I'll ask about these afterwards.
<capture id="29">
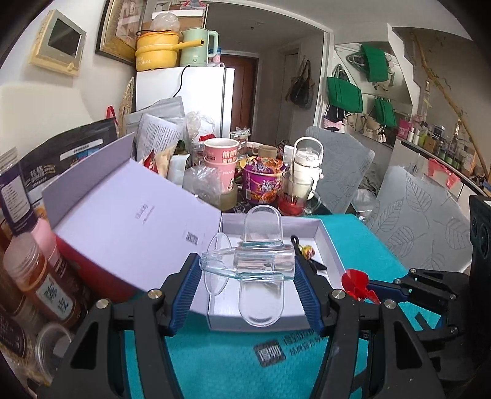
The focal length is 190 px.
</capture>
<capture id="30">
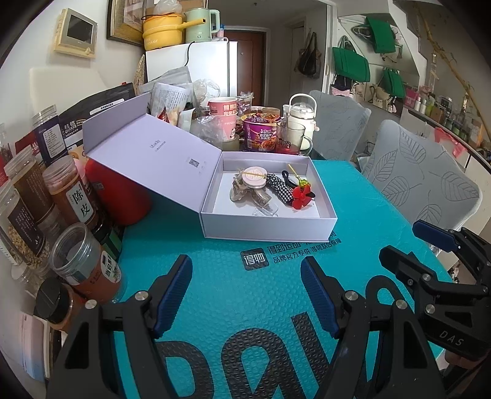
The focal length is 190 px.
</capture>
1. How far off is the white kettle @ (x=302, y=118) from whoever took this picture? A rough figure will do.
The white kettle @ (x=302, y=118) sits about 54 centimetres away.
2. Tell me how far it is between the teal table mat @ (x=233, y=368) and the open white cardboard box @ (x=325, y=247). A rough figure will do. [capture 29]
Roughly 28 centimetres.
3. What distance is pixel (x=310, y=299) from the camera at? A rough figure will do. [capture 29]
I'd say 8 centimetres.
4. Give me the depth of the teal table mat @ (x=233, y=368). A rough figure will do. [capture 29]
18 centimetres or so.
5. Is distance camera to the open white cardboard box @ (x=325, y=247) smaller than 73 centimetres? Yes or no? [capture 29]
yes
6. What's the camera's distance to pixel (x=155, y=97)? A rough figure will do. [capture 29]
Pixel (x=155, y=97) sits about 73 centimetres away.
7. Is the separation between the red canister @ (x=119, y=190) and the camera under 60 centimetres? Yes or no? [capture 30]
yes
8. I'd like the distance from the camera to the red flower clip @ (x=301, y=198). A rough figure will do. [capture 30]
Approximately 36 centimetres.
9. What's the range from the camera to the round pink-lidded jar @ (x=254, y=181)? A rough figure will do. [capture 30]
Its depth is about 36 centimetres.
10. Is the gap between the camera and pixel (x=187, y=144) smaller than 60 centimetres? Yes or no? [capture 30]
yes
